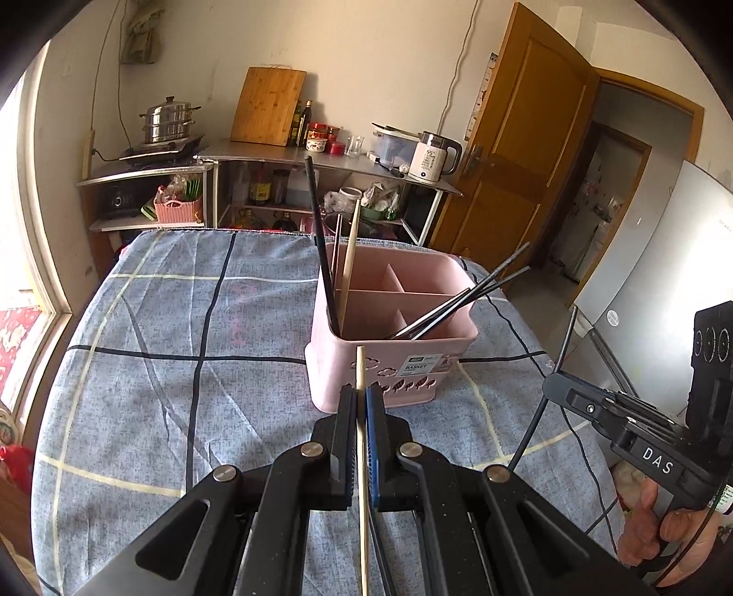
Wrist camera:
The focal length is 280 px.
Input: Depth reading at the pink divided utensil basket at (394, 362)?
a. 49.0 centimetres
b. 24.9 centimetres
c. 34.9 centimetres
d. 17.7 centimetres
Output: b. 24.9 centimetres
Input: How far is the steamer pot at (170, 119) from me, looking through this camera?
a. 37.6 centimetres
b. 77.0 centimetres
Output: b. 77.0 centimetres
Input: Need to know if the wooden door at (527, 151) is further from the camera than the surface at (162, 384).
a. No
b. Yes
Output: b. Yes
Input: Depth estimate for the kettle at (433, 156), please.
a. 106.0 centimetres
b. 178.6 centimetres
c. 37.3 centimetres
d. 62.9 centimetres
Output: a. 106.0 centimetres
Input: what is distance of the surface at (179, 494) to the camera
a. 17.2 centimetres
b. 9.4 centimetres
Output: a. 17.2 centimetres
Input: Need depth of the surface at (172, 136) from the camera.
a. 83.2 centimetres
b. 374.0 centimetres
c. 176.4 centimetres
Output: a. 83.2 centimetres
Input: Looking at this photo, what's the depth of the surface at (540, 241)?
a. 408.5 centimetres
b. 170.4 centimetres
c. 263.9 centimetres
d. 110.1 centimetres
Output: c. 263.9 centimetres
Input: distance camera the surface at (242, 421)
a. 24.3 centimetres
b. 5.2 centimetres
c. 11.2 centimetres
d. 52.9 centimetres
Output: a. 24.3 centimetres
